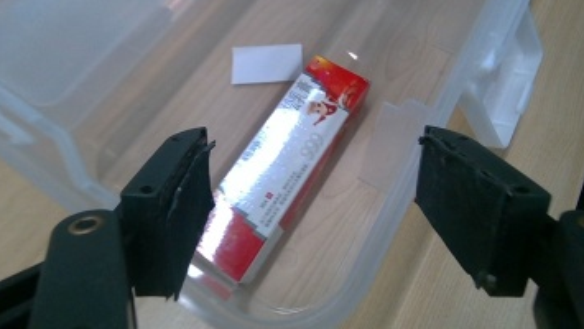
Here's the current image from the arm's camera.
The direct distance between the box at (88, 25) and the red carton at (260, 194) works out to 22.1 centimeters.
In reality, the red carton at (260, 194) is 4.3 centimeters wide.
From one end to the other, the red carton at (260, 194) is roughly 13.9 centimeters.
In this photo, of the red carton at (260, 194) and the box at (88, 25), the more distant one is the box.
